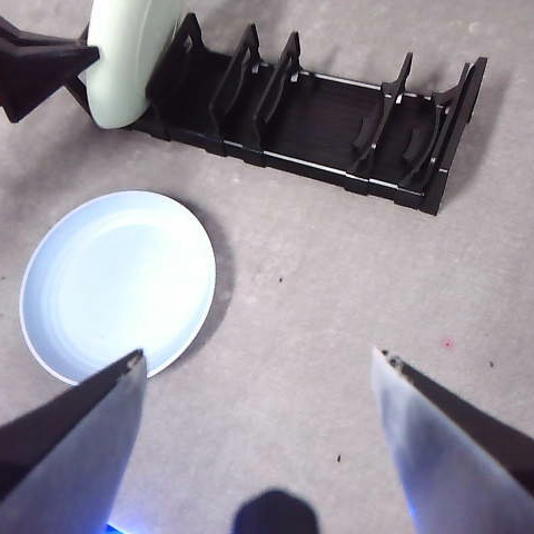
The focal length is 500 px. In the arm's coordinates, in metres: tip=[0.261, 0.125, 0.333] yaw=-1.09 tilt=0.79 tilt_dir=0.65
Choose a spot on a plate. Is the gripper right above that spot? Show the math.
Plate: at (120, 277)
Spot straight below the gripper: (330, 444)
Error right in the image ≈ -0.206 m
Error up in the image ≈ 0.161 m
Image right, in the arm's axes = (cos(yaw), sin(yaw)) = (cos(-1.09), sin(-1.09)) = (0.462, -0.887)
Image up, in the arm's axes = (-sin(yaw), cos(yaw)) = (0.887, 0.462)
Move = error right × image right + error up × image up = -0.206 × (0.462, -0.887) + 0.161 × (0.887, 0.462) = (0.048, 0.257) m
Goal = tip + move = (0.261, 0.125) + (0.048, 0.257) = (0.309, 0.382) m
Length of the move = √(0.048² + 0.257²) = 0.261 m
Lined up (within 0.02 m)? 0.261 ≥ 0.02, so no
